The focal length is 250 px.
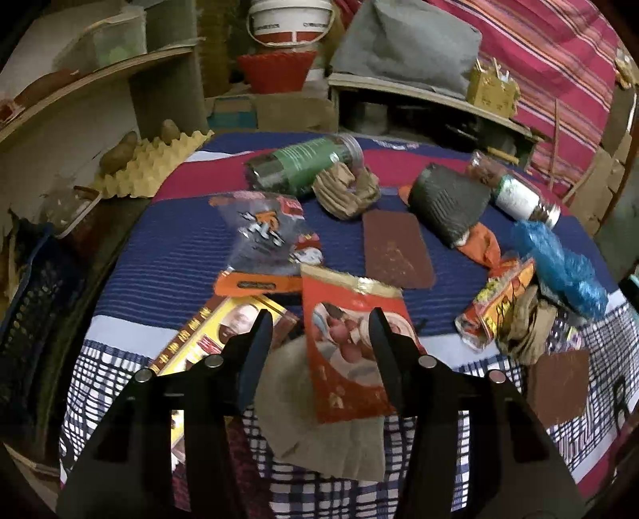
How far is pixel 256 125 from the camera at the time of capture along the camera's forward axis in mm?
581

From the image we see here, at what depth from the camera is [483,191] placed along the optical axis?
203 mm

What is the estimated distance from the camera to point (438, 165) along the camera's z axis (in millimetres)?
223

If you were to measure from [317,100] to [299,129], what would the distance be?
0.299 ft

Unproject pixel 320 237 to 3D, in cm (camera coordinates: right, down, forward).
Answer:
(0.0, -1.5, 22.6)

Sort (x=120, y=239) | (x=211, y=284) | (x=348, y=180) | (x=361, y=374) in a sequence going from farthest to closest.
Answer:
1. (x=120, y=239)
2. (x=348, y=180)
3. (x=211, y=284)
4. (x=361, y=374)

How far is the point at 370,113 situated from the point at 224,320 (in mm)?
800

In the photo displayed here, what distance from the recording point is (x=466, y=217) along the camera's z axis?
0.203 meters

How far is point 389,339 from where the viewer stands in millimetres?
92

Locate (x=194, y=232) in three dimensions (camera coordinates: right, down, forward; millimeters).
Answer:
(-126, -22, 226)

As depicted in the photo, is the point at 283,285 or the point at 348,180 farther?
the point at 348,180

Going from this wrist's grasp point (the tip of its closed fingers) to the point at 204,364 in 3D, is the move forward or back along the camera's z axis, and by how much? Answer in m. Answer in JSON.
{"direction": "back", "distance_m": 0.057}

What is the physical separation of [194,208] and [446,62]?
810 millimetres

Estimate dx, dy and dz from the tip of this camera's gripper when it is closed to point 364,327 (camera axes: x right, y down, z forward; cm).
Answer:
(2.6, 0.8, 0.6)

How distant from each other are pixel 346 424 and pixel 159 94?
0.809 m

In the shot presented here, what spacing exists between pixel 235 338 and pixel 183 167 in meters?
0.310

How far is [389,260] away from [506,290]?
0.345ft

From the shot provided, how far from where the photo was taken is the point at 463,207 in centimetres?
20.4

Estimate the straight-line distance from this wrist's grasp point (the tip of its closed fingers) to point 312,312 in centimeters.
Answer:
0.8

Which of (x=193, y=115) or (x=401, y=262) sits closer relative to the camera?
(x=401, y=262)

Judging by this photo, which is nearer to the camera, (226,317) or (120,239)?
(226,317)

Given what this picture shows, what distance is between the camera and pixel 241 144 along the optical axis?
13.15 inches

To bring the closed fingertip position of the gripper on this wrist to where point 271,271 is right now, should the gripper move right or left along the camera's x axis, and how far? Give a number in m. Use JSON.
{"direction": "left", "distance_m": 0.031}

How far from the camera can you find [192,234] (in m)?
0.223

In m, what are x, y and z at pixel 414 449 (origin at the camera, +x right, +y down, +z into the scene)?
(0.023, 0.048, 0.043)

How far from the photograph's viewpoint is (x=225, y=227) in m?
0.231

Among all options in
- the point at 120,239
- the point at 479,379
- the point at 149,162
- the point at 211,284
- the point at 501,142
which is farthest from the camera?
the point at 501,142
